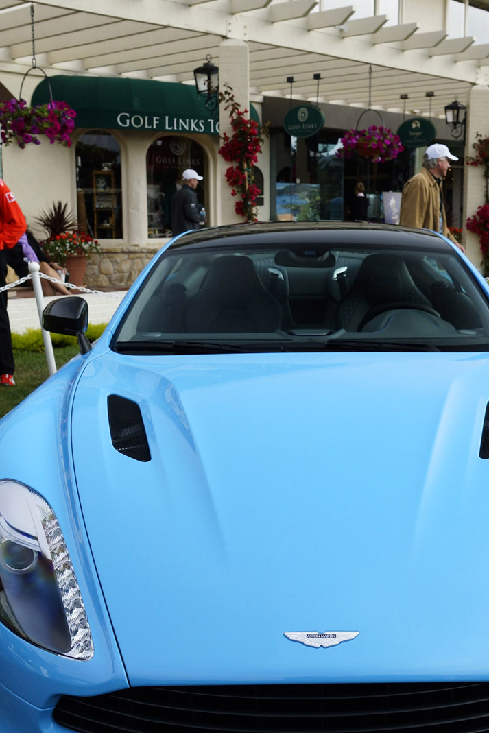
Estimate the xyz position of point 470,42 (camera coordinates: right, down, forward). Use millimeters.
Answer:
(3698, -5312, 13702)

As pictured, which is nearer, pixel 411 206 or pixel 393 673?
pixel 393 673

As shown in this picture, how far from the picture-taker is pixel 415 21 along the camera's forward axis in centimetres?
1681

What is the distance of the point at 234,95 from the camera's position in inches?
454

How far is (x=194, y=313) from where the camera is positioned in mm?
3176

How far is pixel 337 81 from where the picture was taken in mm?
16471

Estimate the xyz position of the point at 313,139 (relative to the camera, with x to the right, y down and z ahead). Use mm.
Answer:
(1548, -5058, 18964)

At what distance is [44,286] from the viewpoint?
44.4ft

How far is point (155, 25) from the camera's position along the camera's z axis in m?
10.6

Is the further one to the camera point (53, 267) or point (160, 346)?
point (53, 267)

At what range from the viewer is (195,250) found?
11.4ft

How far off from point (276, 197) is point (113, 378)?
635 inches

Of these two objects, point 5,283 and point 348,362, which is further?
point 5,283

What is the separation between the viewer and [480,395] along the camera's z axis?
7.83 feet

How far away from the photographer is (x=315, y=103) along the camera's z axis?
1839 centimetres

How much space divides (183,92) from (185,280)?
1256 cm

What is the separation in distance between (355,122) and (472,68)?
440 cm

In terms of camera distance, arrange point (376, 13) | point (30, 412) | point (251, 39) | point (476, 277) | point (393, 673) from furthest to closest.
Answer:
1. point (376, 13)
2. point (251, 39)
3. point (476, 277)
4. point (30, 412)
5. point (393, 673)

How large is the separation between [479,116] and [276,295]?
13.7m

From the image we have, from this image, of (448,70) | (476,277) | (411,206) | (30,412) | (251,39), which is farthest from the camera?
(448,70)

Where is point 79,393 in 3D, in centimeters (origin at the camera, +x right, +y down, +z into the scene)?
(-49, 8, 261)

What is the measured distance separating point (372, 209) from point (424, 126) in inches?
107

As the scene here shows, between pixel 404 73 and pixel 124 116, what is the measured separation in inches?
199
